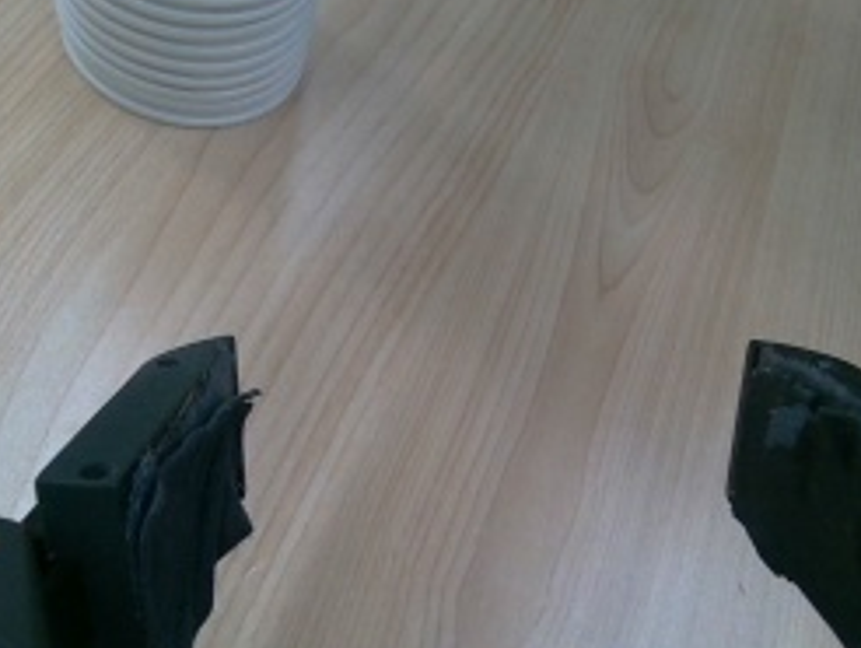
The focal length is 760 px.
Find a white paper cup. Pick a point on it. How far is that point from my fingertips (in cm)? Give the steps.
Where the fingertips would meet: pixel (480, 392), depth ≈ 11.2 cm
White paper cup: pixel (187, 29), depth ≈ 19.1 cm
Ahead = object depth - fingertip depth = 19.1 - 11.2 = 7.9 cm
Right of the fingertips ≈ -6.7 cm
Down from the fingertips ≈ -9.0 cm
Total distance = √(ahead² + right² + down²) = √(7.9² + (-6.7)² + (-9.0)²) = 13.7 cm
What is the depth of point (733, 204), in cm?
26.7
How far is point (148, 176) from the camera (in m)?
0.210
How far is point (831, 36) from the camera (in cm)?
32.8
